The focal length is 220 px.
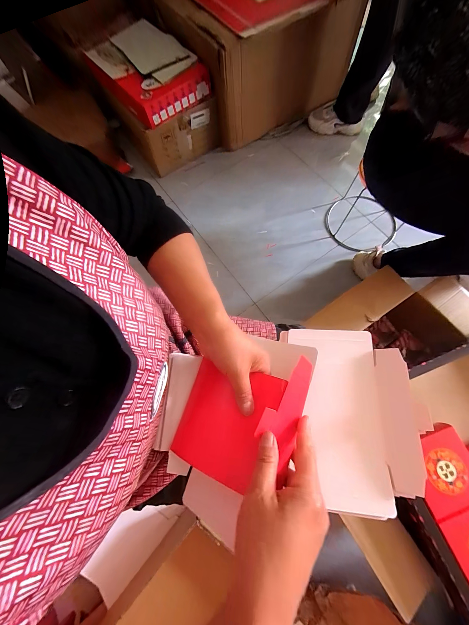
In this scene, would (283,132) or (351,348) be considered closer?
(351,348)

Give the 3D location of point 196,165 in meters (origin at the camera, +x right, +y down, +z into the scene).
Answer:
(-0.198, -0.765, 1.145)

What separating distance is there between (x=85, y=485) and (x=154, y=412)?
7.0cm

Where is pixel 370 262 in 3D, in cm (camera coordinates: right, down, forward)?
(48.1, -17.7, 78.1)

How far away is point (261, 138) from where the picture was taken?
3.851 ft

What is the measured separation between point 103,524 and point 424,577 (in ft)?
2.127

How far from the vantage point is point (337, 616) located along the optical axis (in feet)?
1.693

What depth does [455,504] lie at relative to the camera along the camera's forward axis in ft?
1.413

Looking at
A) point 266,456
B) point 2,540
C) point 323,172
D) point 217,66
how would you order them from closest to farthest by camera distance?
point 2,540 → point 266,456 → point 217,66 → point 323,172

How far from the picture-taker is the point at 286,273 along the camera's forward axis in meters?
0.866

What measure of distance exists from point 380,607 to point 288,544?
2.185 ft

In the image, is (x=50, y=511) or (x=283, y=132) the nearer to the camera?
(x=50, y=511)

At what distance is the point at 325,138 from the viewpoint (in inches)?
48.44

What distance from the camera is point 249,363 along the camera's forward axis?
247 millimetres

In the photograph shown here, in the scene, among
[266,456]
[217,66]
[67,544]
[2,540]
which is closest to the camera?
[2,540]

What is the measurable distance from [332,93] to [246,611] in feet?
6.059

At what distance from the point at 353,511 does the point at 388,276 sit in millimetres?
555

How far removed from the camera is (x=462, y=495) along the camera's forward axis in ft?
1.420

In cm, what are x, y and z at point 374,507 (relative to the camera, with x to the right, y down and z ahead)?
(17.4, 24.3, 27.5)

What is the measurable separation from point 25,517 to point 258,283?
78.5cm

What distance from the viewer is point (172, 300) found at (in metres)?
0.303

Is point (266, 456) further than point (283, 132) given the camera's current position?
No

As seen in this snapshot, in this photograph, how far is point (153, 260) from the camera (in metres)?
0.291
